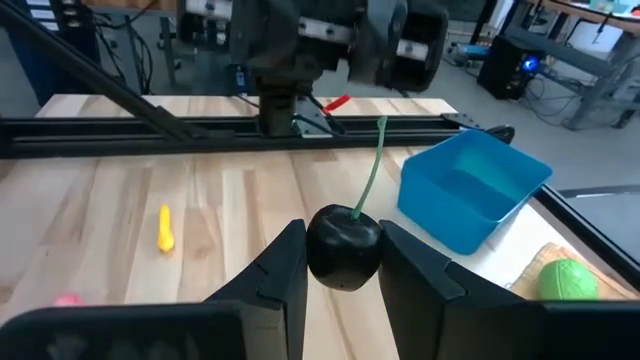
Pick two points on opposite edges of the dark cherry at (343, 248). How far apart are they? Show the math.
Actual span ≈ 2.5 cm
Edges: (343, 206), (343, 289)
Apparent span = 289 - 206 = 83 px
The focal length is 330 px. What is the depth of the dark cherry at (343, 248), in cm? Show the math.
Distance from the camera = focal length · actual span / apparent span = 330 · 2.5 / 83 = 9.9 cm
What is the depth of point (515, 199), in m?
0.472
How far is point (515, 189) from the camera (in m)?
0.476
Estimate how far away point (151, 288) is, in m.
0.296
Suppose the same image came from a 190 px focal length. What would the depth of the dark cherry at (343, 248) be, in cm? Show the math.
Distance from the camera = focal length · actual span / apparent span = 190 · 2.5 / 83 = 5.7 cm
